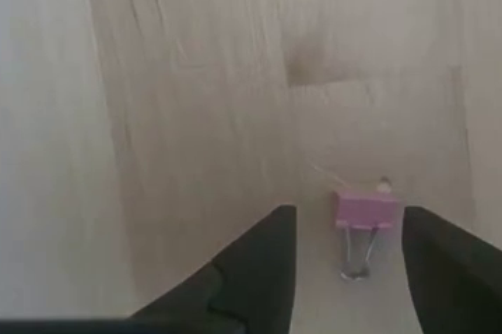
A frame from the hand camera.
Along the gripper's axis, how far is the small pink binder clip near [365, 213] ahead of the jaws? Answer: Around 0.6 in forward.
